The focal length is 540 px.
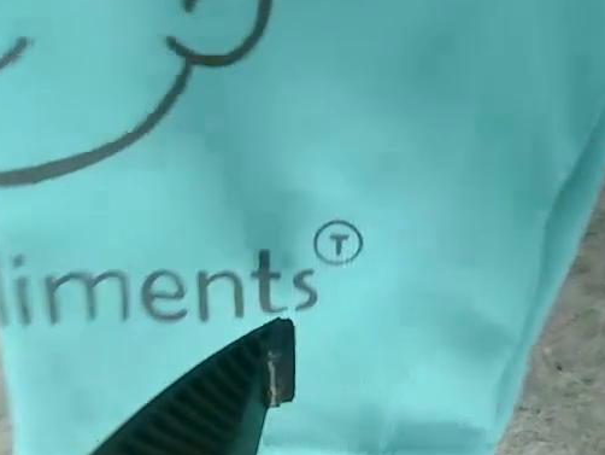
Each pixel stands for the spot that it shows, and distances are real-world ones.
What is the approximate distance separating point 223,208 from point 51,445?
0.093m

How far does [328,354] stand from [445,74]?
81 millimetres

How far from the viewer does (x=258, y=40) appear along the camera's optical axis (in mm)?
132

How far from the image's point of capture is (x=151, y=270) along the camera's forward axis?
0.145 metres

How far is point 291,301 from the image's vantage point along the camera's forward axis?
0.484ft

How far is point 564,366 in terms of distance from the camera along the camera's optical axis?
0.561 feet

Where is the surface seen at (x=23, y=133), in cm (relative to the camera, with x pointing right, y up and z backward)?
(-7.1, 2.4, -14.4)

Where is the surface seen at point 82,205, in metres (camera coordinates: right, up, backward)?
(-0.055, 0.005, -0.140)

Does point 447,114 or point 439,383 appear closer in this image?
point 447,114

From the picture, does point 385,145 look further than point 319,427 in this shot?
No

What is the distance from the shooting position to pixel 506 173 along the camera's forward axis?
0.142 meters

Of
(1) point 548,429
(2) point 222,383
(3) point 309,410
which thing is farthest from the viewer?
(1) point 548,429

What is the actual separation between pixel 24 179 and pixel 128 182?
0.030 m

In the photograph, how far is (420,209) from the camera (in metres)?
0.144

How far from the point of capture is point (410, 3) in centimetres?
12.7

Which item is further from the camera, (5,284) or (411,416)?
(411,416)

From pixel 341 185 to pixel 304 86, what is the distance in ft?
0.085

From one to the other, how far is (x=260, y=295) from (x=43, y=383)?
69 mm

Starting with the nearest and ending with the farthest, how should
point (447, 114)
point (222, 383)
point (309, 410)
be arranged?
point (222, 383)
point (447, 114)
point (309, 410)

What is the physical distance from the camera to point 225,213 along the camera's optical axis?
0.139 m

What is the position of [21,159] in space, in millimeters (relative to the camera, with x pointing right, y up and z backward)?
(-73, 17, -147)

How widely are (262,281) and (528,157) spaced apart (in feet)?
0.253

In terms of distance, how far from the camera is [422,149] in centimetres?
14.0
